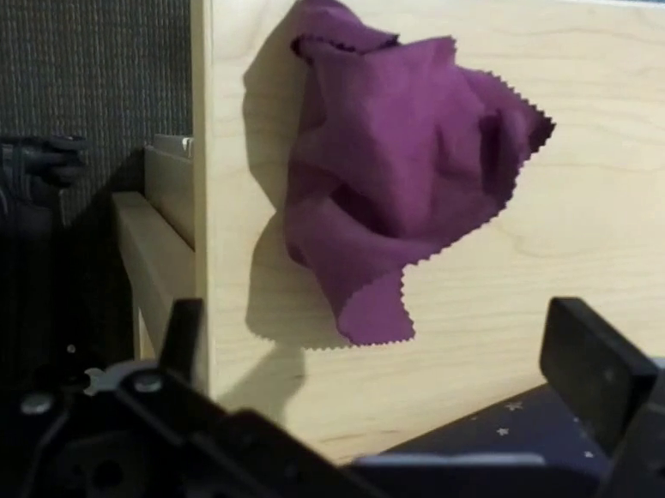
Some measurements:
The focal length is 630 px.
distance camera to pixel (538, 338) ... 294 mm.
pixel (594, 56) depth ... 277 mm.
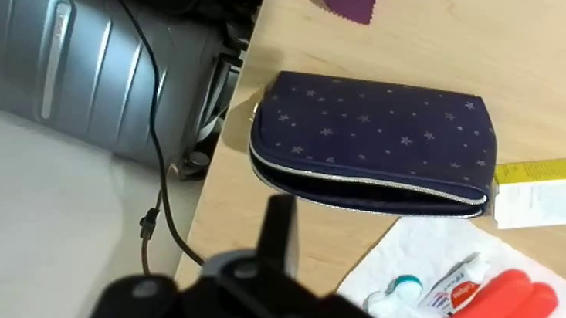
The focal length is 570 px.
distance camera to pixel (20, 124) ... 1265 mm.
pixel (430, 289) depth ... 585 mm.
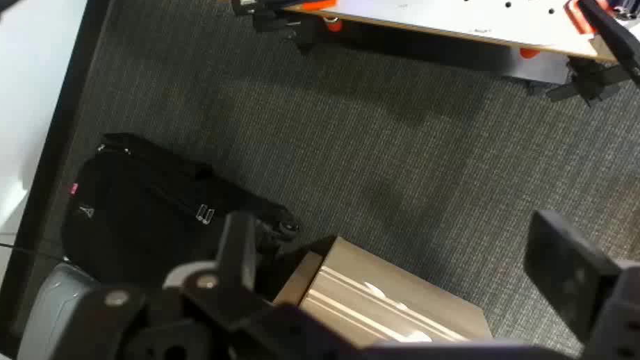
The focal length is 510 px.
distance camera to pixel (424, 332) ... 811 mm.
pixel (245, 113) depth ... 1356 mm.
